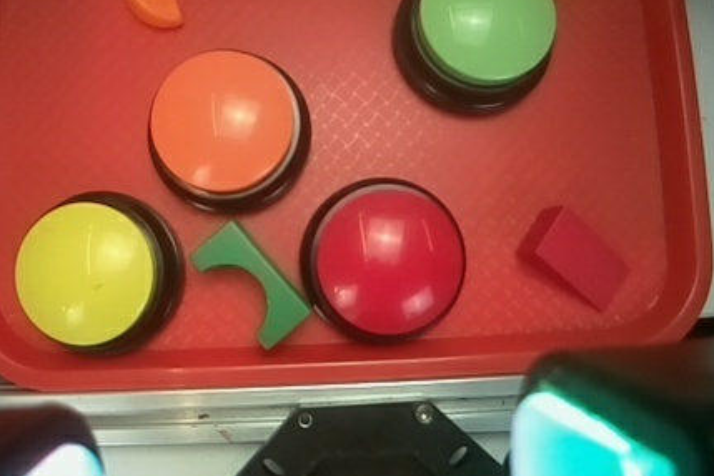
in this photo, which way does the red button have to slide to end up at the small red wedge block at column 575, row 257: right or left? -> Right
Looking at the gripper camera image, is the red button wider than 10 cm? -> No
